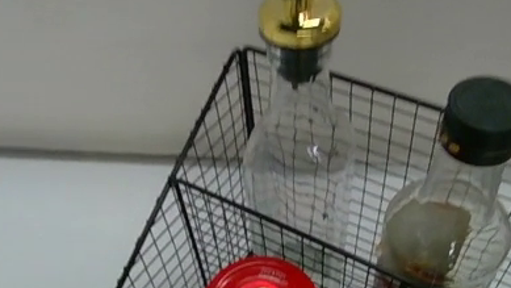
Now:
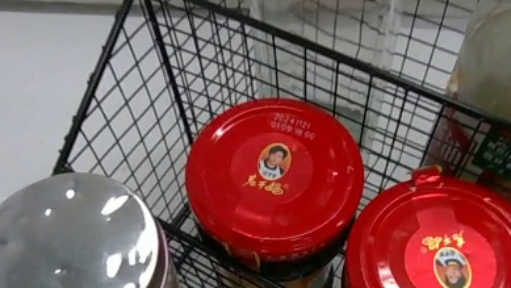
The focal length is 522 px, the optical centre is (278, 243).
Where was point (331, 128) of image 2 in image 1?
[299, 277]
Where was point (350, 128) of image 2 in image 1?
[312, 276]
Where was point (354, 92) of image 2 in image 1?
[314, 254]
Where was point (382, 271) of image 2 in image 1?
out of view
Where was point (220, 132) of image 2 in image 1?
[224, 279]
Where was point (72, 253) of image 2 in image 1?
out of view
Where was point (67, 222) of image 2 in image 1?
out of view
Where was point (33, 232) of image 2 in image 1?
out of view
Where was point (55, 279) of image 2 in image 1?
out of view
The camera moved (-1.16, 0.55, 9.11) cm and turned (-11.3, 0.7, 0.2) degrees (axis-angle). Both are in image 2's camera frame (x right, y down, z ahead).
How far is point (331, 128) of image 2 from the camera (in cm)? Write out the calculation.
In image 1: (299, 277)
Lens distortion: small
Corrected for the turn = (299, 277) rotated by (11.3, -0.7, -0.2) degrees = (293, 174)
Shift in y = 174 − 128 = 46 px
Pixels from centre = 174 − 243 = -69 px
Depth = (focal length × move down − pixels from centre × move ahead) / shift = (522 × 0.55 − (-69) × 9.11) / 46 = (287.1 − (-628.59)) / 46 = 915.69 / 46 = 19.9 cm
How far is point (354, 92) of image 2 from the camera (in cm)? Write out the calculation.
In image 1: (314, 254)
Lens distortion: small
Corrected for the turn = (314, 254) rotated by (11.3, -0.7, -0.2) degrees = (308, 150)
Shift in y = 150 − 92 = 58 px
Pixels from centre = 150 − 243 = -93 px
Depth = (focal length × move down − pixels from centre × move ahead) / shift = (522 × 0.55 − (-93) × 9.11) / 58 = (287.1 − (-847.23)) / 58 = 1134.33 / 58 = 19.6 cm
